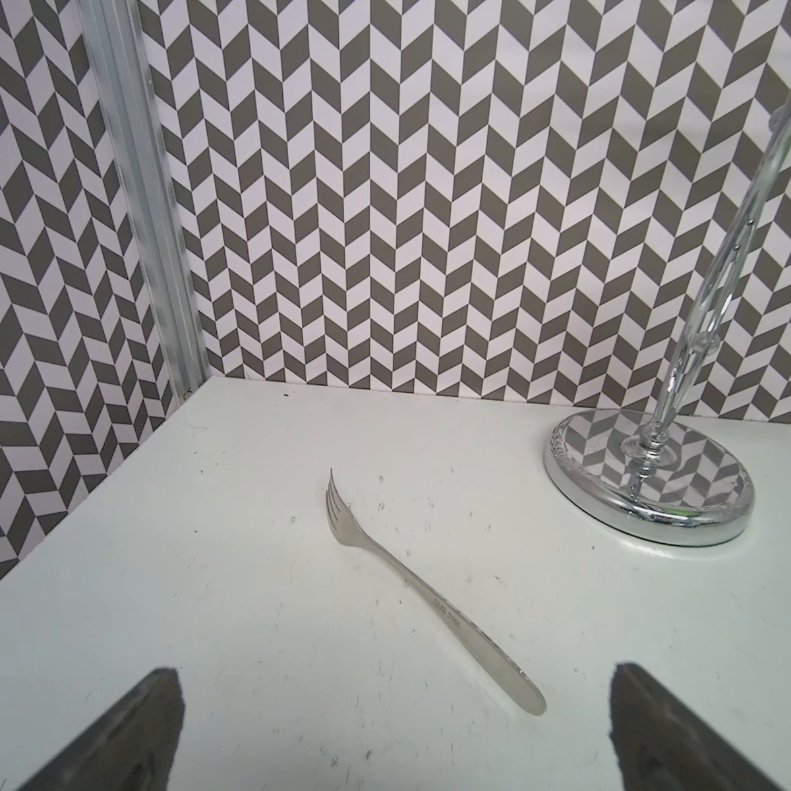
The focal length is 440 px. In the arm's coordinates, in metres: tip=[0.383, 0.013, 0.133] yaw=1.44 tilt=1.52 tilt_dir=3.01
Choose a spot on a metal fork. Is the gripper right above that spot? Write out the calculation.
Metal fork: pixel (345, 528)
Spot straight below the gripper: below the picture
Gap right in the picture: about -0.014 m
Gap up in the picture: about 0.169 m
Picture right, in the arm's axes = (cos(yaw), sin(yaw)) = (cos(1.44), sin(1.44)) = (0.130, 0.991)
Picture up, in the arm's axes = (-sin(yaw), cos(yaw)) = (-0.991, 0.130)
Move = gap right * picture right + gap up * picture up = -0.014 * (0.130, 0.991) + 0.169 * (-0.991, 0.130) = (-0.169, 0.008) m
New position = tip + move = (0.383, 0.013) + (-0.169, 0.008) = (0.214, 0.021) m
Distance to move = sqrt((-0.169)^2 + 0.008^2) = 0.169 m
Lined up (within 0.02 m)? 0.169 >= 0.02, so no
